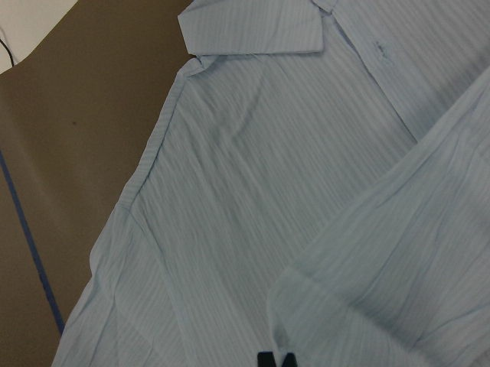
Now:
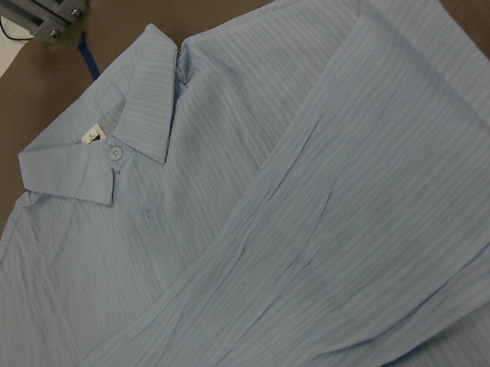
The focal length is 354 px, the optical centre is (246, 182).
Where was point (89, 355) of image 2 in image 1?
[308, 224]
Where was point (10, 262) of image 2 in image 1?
[175, 141]
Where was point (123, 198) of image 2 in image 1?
[339, 42]
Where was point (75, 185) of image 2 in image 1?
[263, 39]
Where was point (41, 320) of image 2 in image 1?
[230, 197]
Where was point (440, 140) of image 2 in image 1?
out of view
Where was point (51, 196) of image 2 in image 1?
[227, 59]
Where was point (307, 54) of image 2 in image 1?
out of view
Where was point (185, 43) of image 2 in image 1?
out of view
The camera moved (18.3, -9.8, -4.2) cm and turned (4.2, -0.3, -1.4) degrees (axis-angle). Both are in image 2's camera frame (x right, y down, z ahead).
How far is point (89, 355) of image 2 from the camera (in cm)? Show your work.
Same point in image 1: (308, 224)
Lens distortion: small
With the camera's turn undone = (308, 224) rotated by (-4.2, 0.3, 1.4) degrees = (309, 252)
Disparity in x = 309 - 89 = 220 px
Pixels from centre = 309 - 246 = 63 px
Depth = (focal length · move right - pixels from centre · move ahead) / disparity = (354 · 18.3 - 63 · (-4.2)) / 220 = (6478.2 - (-264.6)) / 220 = 6742.8 / 220 = 30.6 cm
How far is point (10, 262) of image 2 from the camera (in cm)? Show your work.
Same point in image 1: (175, 141)
Lens distortion: small
With the camera's turn undone = (175, 141) rotated by (-4.2, 0.3, 1.4) degrees = (178, 165)
Disparity in x = 178 - 10 = 168 px
Pixels from centre = 178 - 246 = -68 px
Depth = (focal length · move right - pixels from centre · move ahead) / disparity = (354 · 18.3 - (-68) · (-4.2)) / 168 = (6478.2 - 285.6) / 168 = 6192.6 / 168 = 36.9 cm
